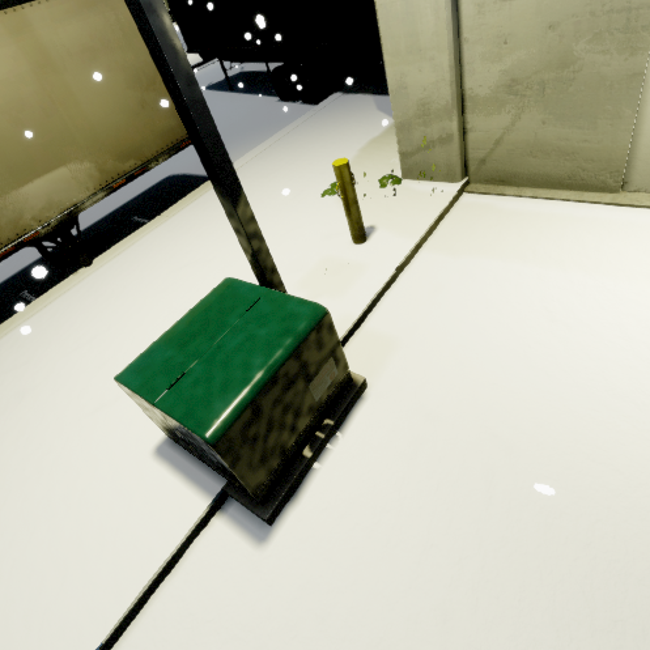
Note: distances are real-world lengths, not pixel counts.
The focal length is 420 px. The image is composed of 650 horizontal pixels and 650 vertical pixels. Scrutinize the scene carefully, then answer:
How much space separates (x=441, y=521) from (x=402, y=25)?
552 cm

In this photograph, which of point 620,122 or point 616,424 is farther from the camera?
point 620,122

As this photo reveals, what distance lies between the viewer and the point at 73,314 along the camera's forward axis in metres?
6.33

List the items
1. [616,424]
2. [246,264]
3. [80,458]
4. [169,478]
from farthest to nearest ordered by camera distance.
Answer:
[246,264] > [80,458] > [169,478] > [616,424]

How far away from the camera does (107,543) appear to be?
3587 millimetres

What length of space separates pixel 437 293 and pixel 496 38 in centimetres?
311

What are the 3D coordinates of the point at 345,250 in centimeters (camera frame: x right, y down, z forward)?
(29, -103, 563)

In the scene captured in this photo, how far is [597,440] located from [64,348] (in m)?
6.16

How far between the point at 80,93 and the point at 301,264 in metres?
4.41

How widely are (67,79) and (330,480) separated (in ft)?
22.2

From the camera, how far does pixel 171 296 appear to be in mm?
5954

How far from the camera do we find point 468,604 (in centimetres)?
277

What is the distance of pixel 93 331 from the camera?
586 cm

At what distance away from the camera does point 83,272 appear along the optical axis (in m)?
7.15

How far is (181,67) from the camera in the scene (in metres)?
2.98

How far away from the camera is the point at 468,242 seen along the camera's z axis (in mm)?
5300

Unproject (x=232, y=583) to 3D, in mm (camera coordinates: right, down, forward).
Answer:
(-682, 1898, 3246)

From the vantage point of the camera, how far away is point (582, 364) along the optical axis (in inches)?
146

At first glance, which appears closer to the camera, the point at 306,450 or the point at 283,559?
the point at 283,559

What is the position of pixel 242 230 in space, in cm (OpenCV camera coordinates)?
(-77, -90, 390)

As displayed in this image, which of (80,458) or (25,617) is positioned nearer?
(25,617)

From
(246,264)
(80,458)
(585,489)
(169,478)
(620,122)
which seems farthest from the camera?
(246,264)

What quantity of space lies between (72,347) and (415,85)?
5.82 m
